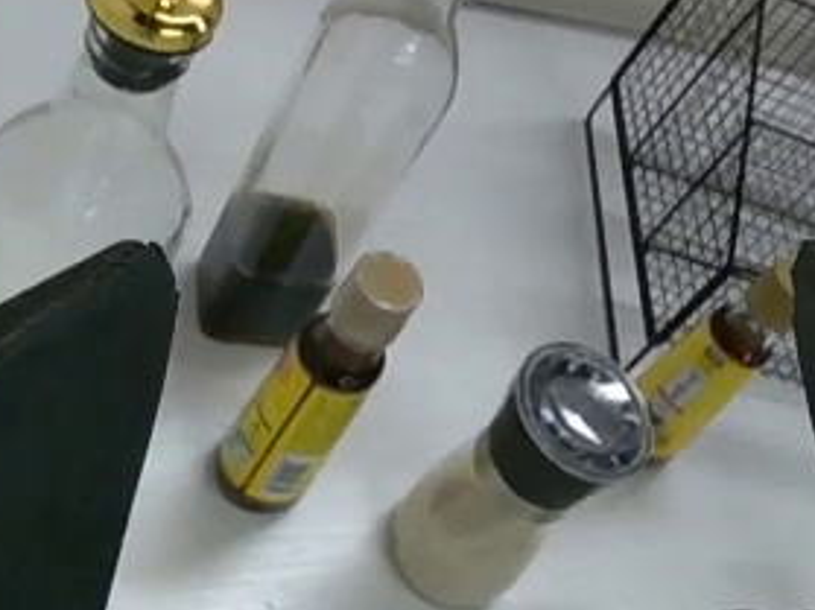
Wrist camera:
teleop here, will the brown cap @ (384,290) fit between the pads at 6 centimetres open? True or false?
true

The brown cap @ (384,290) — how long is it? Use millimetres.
about 39 millimetres

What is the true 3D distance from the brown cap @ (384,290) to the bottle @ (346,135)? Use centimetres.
about 7.3 centimetres

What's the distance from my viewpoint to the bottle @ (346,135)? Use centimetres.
about 45.9 centimetres

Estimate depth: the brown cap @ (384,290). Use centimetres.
about 41.7 centimetres

